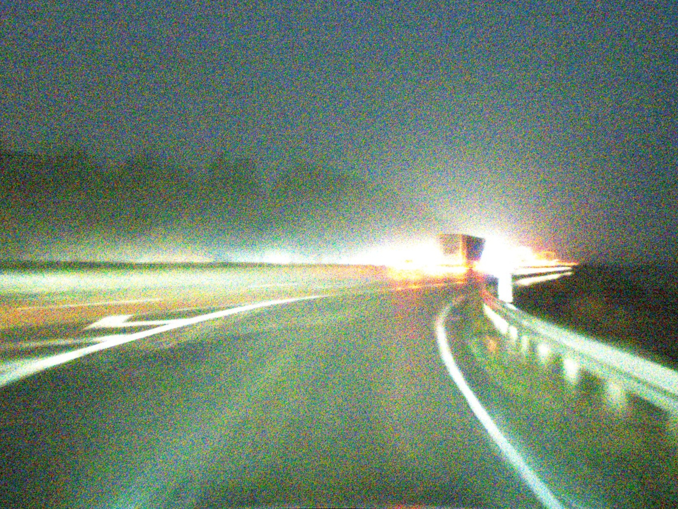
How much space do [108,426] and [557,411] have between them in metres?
4.48

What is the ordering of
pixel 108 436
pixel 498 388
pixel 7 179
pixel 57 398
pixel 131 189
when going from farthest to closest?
1. pixel 131 189
2. pixel 7 179
3. pixel 498 388
4. pixel 57 398
5. pixel 108 436

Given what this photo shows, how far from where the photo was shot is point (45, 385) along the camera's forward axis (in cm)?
735

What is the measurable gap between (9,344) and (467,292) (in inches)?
320

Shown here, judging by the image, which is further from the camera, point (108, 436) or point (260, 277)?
point (260, 277)

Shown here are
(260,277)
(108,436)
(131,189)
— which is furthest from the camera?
(131,189)

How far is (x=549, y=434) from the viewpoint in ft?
20.4

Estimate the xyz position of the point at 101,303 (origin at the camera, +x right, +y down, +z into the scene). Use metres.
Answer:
(-7.11, 1.41, 20.36)

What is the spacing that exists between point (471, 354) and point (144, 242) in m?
71.9

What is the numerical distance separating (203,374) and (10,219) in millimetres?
58252

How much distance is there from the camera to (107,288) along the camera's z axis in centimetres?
3305

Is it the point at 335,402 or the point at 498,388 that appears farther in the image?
the point at 498,388

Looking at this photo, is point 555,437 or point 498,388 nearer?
point 555,437

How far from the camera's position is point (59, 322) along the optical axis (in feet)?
48.2

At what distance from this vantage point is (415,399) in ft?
24.7

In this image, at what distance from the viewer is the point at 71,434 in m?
5.55

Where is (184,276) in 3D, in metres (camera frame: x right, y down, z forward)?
(-8.85, 1.22, 39.03)

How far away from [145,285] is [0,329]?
23.3m

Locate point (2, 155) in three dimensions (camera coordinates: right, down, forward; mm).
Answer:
(-34085, -9605, 68621)

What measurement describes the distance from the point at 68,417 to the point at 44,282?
26.0 m

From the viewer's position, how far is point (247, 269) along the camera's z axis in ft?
150

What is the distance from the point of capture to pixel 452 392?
8092 mm

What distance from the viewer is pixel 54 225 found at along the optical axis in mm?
66247
